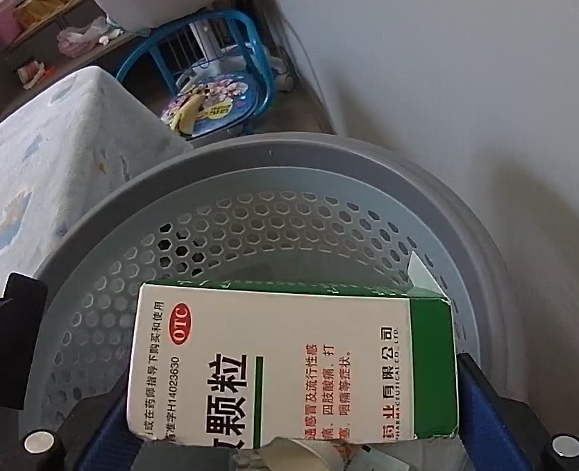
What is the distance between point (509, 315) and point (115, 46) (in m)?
1.34

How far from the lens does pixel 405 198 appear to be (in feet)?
0.65

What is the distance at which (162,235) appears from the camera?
276mm

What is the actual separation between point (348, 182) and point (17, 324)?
0.18 m

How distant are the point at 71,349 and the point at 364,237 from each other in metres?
0.20

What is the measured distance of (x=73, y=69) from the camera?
114.9cm

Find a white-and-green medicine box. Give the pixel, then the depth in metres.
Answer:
(297, 360), 0.095 metres

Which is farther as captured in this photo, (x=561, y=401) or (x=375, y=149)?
(x=561, y=401)

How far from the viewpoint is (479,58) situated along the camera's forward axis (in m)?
0.22

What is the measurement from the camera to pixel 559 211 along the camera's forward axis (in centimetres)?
20.0

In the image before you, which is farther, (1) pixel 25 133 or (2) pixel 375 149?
(1) pixel 25 133

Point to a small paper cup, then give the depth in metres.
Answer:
[307, 465], 0.295 metres

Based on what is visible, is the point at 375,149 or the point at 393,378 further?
the point at 375,149

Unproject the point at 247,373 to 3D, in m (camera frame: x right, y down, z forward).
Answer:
(-0.010, 0.031, 0.094)

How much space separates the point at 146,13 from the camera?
0.83m

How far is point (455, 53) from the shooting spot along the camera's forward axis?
24.2 centimetres

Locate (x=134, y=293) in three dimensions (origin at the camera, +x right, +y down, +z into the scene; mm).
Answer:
(-108, 40, 281)

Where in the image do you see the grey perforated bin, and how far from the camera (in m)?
[193, 225], 0.280 m

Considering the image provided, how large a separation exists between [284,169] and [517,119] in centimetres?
13.7

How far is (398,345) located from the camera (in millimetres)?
96
